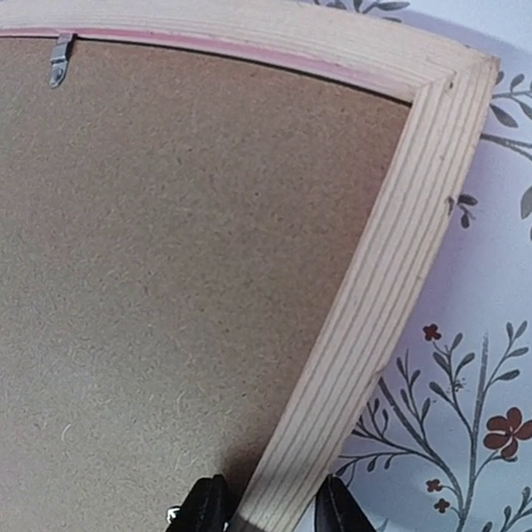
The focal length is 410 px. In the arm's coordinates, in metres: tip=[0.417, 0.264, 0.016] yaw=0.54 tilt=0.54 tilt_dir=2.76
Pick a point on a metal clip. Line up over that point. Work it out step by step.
Metal clip: at (60, 54)
Spot straight below the gripper: (269, 495)
Error right in the picture ≈ -0.068 m
Error up in the picture ≈ 0.130 m
Picture right, in the arm's axes = (cos(yaw), sin(yaw)) = (cos(0.54), sin(0.54)) = (0.858, 0.514)
Picture up, in the arm's axes = (-sin(yaw), cos(yaw)) = (-0.514, 0.858)
Move = error right × picture right + error up × picture up = -0.068 × (0.858, 0.514) + 0.130 × (-0.514, 0.858) = (-0.125, 0.077) m
Goal = tip + move = (0.417, 0.264) + (-0.125, 0.077) = (0.292, 0.341) m
Length of the move = √((-0.125)² + 0.077²) = 0.147 m
Lined up already (within 0.02 m)? 0.147 ≥ 0.02, so no
